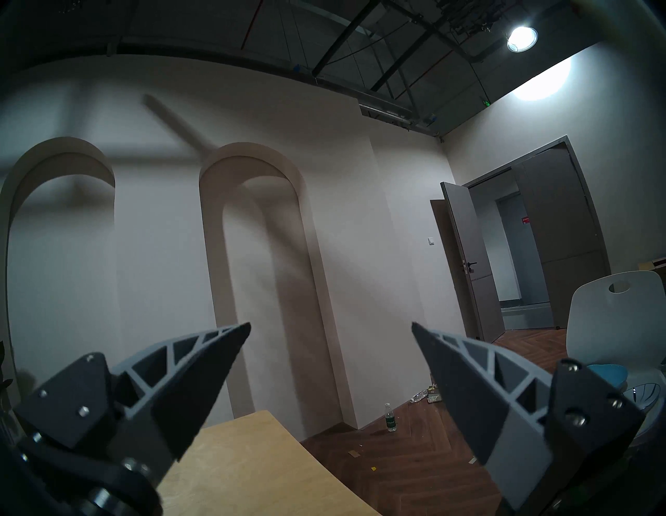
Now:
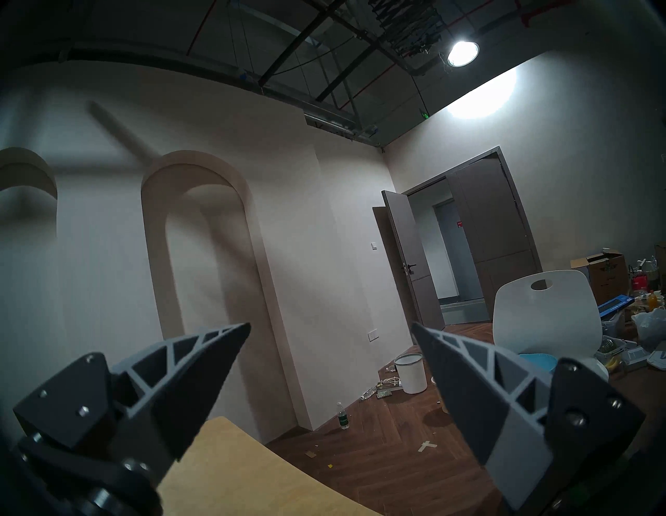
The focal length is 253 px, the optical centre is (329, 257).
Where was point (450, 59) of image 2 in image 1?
[509, 45]
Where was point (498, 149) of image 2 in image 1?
[566, 139]
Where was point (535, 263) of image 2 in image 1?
[605, 265]
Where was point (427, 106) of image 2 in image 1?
[488, 93]
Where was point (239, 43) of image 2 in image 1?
[291, 37]
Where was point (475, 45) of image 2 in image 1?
[533, 31]
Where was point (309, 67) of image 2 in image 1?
[363, 57]
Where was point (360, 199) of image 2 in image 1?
[417, 191]
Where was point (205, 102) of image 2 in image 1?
[260, 95]
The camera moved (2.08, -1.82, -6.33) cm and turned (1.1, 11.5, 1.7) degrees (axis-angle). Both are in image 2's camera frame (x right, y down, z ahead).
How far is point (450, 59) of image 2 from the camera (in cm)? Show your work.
Match in image 1: (509, 45)
Lens distortion: too large to triangulate
Estimated depth: about 287.2 cm
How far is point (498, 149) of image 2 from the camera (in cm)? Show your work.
Match in image 1: (566, 139)
Lens distortion: too large to triangulate
Estimated depth: about 291.3 cm
